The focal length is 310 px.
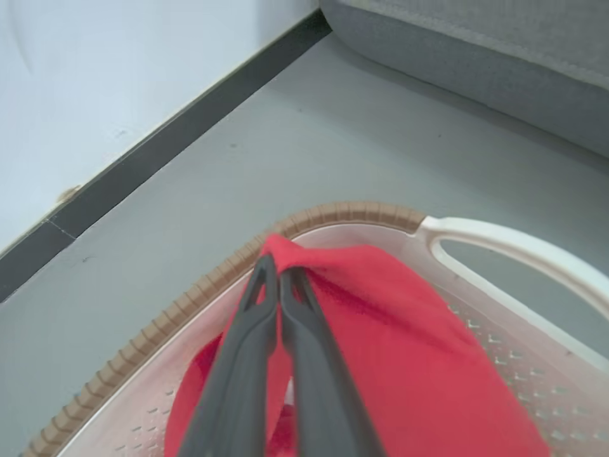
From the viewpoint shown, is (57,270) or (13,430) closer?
(13,430)

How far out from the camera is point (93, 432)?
0.139 m

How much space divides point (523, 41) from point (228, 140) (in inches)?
12.69

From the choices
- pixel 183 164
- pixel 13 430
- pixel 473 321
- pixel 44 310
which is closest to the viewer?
pixel 473 321

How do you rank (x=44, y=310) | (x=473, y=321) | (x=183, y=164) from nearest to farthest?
(x=473, y=321)
(x=44, y=310)
(x=183, y=164)

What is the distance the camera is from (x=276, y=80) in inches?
18.24

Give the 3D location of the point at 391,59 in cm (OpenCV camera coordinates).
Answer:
(9.3, -18.2, 33.3)

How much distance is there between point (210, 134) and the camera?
414 millimetres

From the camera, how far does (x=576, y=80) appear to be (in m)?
0.230

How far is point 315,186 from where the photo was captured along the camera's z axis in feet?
1.204

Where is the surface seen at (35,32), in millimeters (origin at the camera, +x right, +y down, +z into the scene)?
(-218, -159, 221)

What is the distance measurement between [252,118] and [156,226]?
7.81 inches

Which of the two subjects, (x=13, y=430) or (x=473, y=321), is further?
(x=13, y=430)

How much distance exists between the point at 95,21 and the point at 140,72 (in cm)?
6.3

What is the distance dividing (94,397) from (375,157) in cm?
35.2

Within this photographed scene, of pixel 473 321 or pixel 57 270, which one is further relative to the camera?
pixel 57 270

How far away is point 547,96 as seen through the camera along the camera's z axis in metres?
0.252

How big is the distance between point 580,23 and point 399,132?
208mm

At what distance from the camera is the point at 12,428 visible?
0.821 feet

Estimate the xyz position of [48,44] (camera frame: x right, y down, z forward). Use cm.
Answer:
(-21.6, -15.6, 23.3)

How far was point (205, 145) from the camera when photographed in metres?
0.407

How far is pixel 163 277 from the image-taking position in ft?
1.039

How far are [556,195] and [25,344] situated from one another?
576 mm
